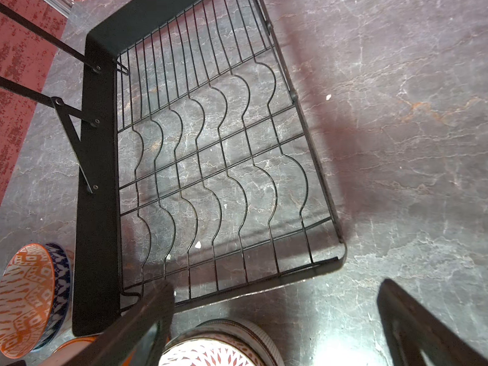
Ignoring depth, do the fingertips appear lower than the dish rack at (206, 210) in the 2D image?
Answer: Yes.
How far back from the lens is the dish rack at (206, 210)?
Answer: 27.9 cm.
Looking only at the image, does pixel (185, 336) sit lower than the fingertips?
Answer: Yes.
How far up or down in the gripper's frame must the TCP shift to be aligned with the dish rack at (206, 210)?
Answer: Down: 7.9 cm.
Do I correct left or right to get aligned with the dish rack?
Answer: Left.
